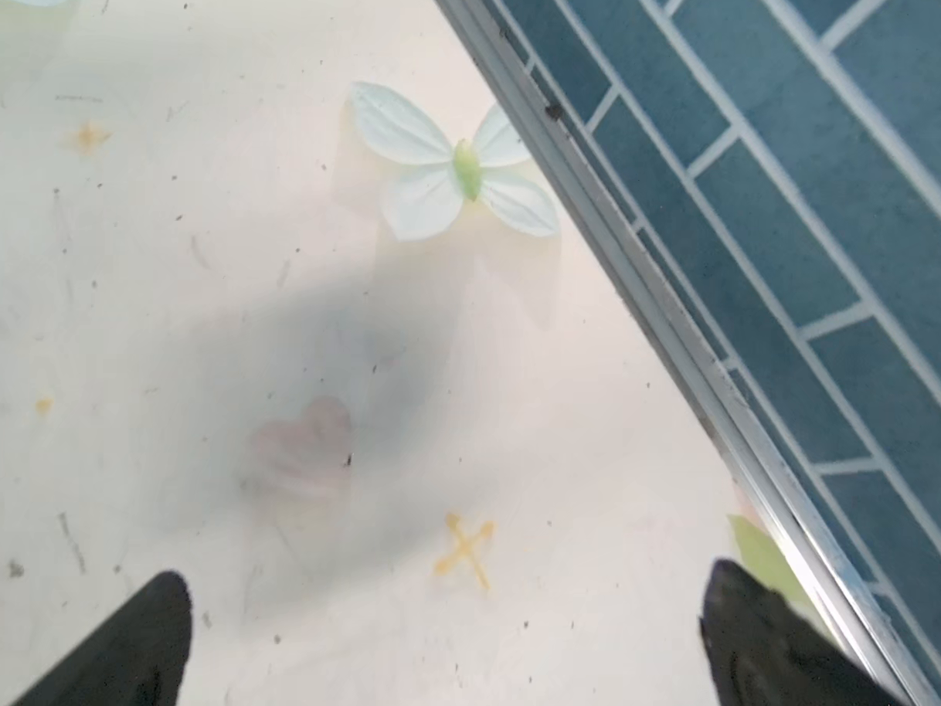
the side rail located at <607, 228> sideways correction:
10.0 cm right
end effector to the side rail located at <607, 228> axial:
21.8 cm
